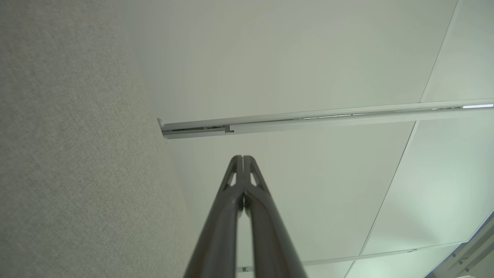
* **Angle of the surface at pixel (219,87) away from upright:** 3 degrees
